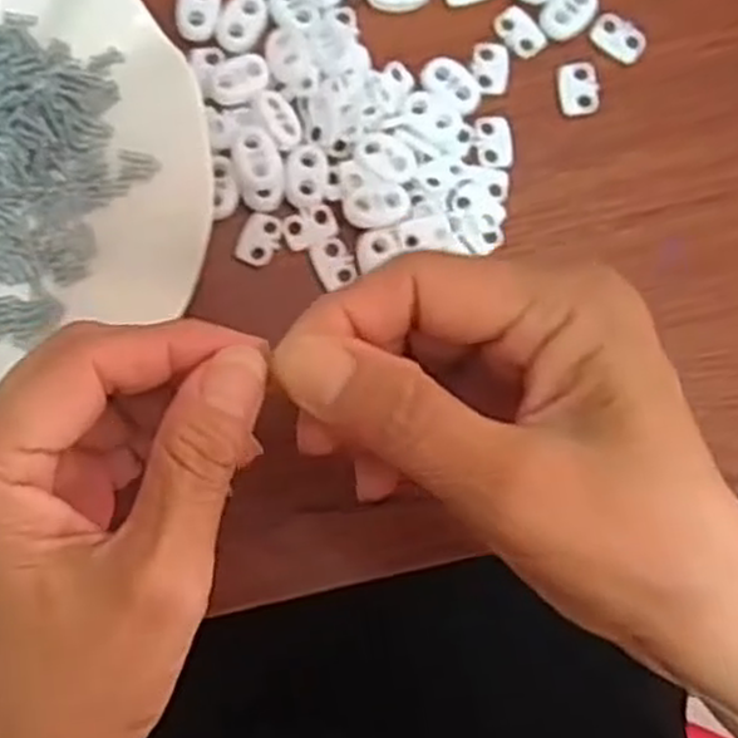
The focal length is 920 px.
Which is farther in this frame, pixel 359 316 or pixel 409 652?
pixel 409 652

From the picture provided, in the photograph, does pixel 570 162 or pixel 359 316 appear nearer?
pixel 359 316

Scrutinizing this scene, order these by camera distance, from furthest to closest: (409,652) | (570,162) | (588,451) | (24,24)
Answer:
(409,652) > (570,162) > (24,24) > (588,451)

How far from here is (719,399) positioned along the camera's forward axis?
35.6cm

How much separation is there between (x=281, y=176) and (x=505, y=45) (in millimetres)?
97

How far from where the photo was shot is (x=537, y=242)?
1.138 ft

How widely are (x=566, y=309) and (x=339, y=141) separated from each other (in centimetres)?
14.2

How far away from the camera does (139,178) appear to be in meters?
0.310

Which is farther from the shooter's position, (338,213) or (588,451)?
(338,213)

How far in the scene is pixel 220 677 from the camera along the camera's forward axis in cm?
40.2

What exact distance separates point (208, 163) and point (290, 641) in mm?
224

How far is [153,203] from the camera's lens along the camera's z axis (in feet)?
1.010

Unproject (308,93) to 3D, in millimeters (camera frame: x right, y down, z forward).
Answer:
(-23, -96, 331)

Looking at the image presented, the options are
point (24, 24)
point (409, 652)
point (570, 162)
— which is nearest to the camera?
point (24, 24)

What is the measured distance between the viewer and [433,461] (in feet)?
0.689

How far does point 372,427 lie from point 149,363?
5.4cm

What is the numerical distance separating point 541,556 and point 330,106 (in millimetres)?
187

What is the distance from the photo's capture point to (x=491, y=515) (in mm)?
208

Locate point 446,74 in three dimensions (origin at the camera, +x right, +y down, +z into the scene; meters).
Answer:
(0.025, -0.104, 0.346)

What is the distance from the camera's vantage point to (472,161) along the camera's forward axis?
346mm

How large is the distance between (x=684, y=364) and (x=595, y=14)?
13.1 cm

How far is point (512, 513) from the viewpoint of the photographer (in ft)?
0.681

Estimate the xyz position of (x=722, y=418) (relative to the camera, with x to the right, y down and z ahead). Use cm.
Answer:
(12.1, 1.9, 35.5)
